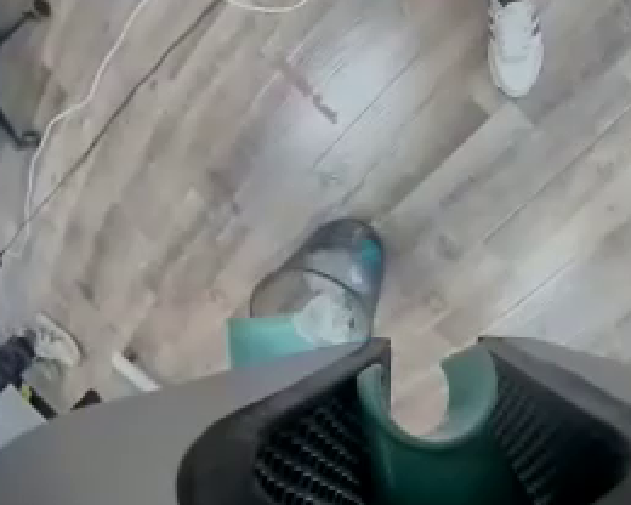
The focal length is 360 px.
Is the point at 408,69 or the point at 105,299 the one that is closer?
the point at 408,69

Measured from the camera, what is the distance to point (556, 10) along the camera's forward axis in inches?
19.66

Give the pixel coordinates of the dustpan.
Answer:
(263, 338)

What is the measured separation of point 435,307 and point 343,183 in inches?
15.14

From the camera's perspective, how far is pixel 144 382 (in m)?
1.360

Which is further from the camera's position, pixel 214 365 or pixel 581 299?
pixel 214 365

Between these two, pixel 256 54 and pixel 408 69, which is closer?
pixel 408 69

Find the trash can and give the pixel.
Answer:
[323,277]

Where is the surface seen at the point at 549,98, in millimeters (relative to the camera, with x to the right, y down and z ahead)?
(462, -300, 584)

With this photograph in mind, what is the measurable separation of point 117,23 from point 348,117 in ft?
2.192

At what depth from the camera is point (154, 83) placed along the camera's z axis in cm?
86.2

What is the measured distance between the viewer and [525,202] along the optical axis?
70.1 centimetres

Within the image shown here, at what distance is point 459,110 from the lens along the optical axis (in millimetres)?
658

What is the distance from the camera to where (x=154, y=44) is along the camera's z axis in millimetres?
817

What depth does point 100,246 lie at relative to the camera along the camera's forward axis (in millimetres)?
1190

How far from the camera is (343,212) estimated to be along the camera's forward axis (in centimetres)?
84.9

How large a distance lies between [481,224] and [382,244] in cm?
23.3

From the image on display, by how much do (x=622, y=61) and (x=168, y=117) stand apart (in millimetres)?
1062

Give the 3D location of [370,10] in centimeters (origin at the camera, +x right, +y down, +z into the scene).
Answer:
(8.6, -47.8, 62.6)
